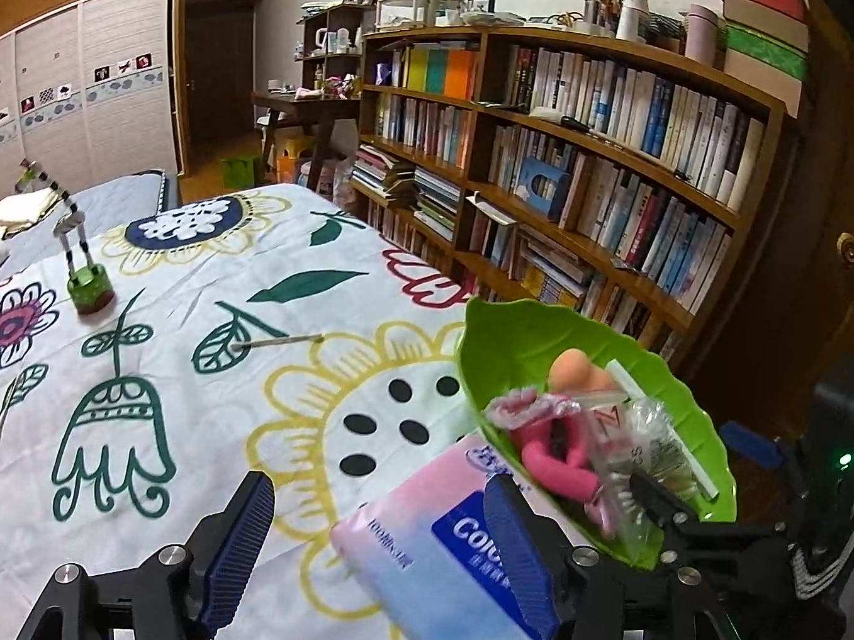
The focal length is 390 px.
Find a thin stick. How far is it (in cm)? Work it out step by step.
Pixel: (314, 337)
Edge pixels: (231, 345), (325, 337)
Size in the image = √((325 - 231)² + (345 - 337)²) = 94 px
True size ≈ 7.1 cm
Depth = focal length × true size / size in the image = 390 × 7.1 / 94 = 29.5 cm
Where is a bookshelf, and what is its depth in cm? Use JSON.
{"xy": [667, 317], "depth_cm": 61.8}
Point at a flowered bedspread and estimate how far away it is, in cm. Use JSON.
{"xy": [136, 414], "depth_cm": 22.6}
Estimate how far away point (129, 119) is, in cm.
221.5
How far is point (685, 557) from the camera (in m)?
0.12
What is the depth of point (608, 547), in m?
0.17
